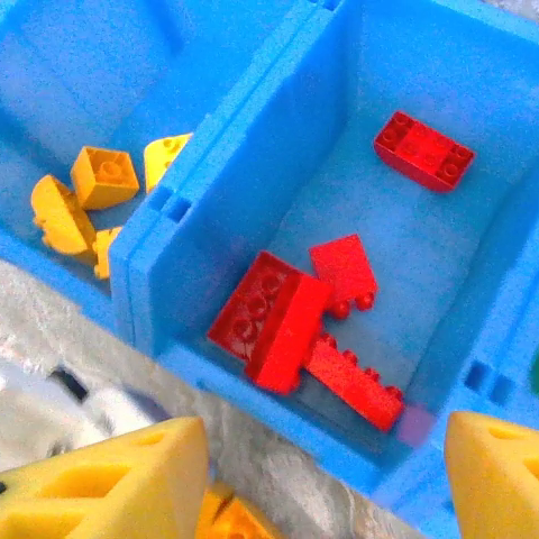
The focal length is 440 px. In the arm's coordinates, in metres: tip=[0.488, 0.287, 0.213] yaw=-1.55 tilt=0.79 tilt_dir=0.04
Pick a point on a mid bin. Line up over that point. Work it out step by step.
Mid bin: at (500, 135)
Where the gripper would land: (332, 432)
Offset right in the picture ≈ 0.112 m
Offset up in the picture ≈ 0.174 m
Picture right, in the arm's axes = (cos(yaw), sin(yaw)) = (cos(-1.55), sin(-1.55)) = (0.021, -1.000)
Picture up, in the arm's axes = (-sin(yaw), cos(yaw)) = (1.000, 0.021)
Move = offset right · picture right + offset up · picture up = 0.112 · (0.021, -1.000) + 0.174 · (1.000, 0.021) = (0.176, -0.108) m
Goal = tip + move = (0.488, 0.287) + (0.176, -0.108) = (0.664, 0.179) m
Length of the move = √(0.176² + (-0.108)²) = 0.206 m
Lined up before the move (within 0.02 m)? 0.206 ≥ 0.02, so no
